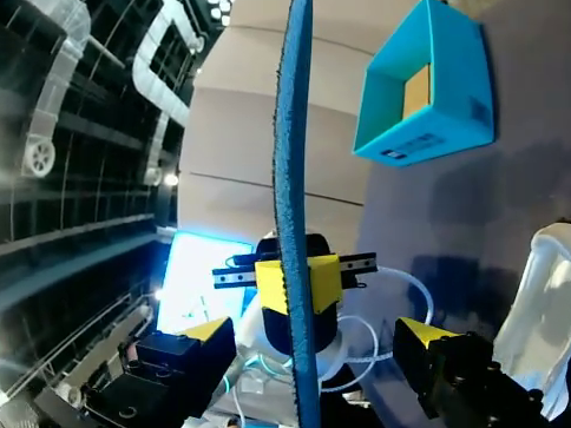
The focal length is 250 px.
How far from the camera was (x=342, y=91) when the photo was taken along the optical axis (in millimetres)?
1702

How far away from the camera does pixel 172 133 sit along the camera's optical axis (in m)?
5.785

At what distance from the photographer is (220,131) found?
1.749m

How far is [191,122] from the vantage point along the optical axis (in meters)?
1.728

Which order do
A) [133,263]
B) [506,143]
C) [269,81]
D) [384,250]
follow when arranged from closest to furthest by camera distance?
[506,143], [384,250], [269,81], [133,263]

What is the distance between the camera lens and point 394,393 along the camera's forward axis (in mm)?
410

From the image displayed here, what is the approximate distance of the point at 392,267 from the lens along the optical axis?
590mm

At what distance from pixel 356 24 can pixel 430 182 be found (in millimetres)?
2037

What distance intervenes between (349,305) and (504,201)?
26.26 inches

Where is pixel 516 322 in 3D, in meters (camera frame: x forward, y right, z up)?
(0.139, 0.213, -0.099)

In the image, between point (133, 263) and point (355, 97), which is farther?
point (133, 263)

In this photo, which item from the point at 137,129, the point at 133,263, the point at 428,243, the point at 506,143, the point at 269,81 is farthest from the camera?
the point at 133,263

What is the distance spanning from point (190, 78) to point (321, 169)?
18.292 ft

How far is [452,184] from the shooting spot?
1.310ft

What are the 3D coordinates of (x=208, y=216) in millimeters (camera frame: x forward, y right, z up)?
(1961, -631, -13)

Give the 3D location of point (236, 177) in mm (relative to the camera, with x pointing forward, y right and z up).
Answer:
(1859, -375, 279)

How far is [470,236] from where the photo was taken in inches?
13.02

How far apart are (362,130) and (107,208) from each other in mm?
5549

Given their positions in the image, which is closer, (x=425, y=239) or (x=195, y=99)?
(x=425, y=239)

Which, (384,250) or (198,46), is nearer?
(384,250)

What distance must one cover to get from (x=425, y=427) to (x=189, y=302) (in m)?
1.722

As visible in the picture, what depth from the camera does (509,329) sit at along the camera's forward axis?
0.139 m

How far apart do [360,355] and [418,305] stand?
1.034 ft
